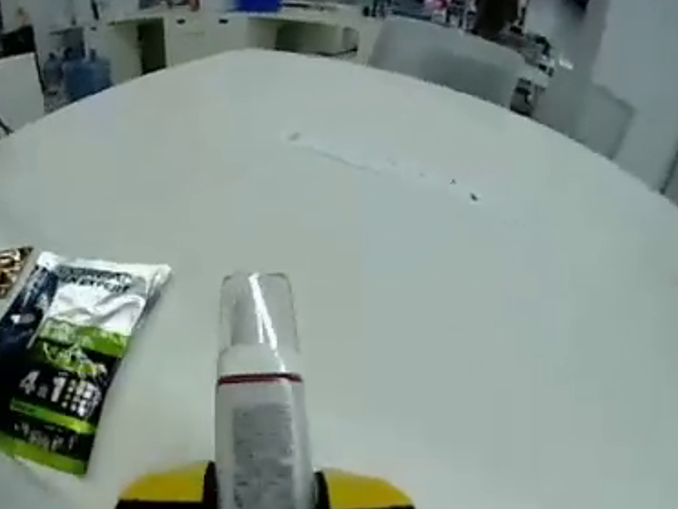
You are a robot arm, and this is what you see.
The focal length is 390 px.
> nearer the camera? the point at (x=491, y=2) or the point at (x=192, y=95)
Reply in plain English.
Going with the point at (x=192, y=95).
> Say the depth of the point at (x=254, y=471). Report lengths in inches. Reply in plain English.
3 inches from the camera.
> If you stretched a string from the point at (x=214, y=186) straight to the point at (x=254, y=471), how long would it be, in inches? Reply in plain English.
Roughly 12 inches in a straight line.
> The point at (x=491, y=2) to the point at (x=186, y=493), how far, in inches? Reply in plain English.
Estimated: 156 inches.
> The point at (x=214, y=186) further away than the point at (x=272, y=84)?
No.
> The point at (x=354, y=201) and the point at (x=186, y=493): which one is nearer to the camera? Reply in plain English.
The point at (x=186, y=493) is nearer.
